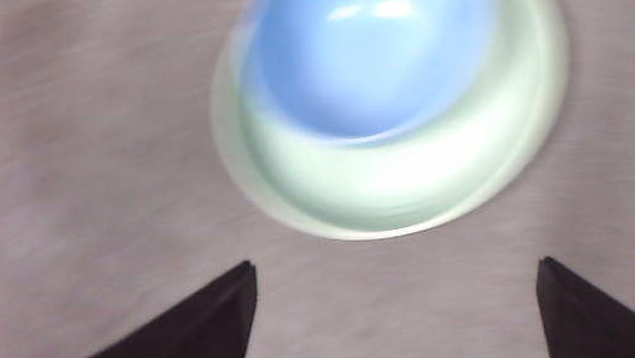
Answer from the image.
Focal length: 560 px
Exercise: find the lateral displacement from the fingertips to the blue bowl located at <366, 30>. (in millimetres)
Looks like 20 millimetres left.

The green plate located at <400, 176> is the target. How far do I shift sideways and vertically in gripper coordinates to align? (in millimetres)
The gripper should go 2 millimetres right and 65 millimetres down.

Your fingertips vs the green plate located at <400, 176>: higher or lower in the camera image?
The fingertips are lower in the camera image.

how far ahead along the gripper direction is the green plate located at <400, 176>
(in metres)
Close to 0.195 metres.

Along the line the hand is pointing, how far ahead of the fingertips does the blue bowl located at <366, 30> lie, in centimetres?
The blue bowl located at <366, 30>: 26.8 centimetres.

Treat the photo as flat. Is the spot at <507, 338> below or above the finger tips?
The spot at <507, 338> appears below the finger tips in the photo.

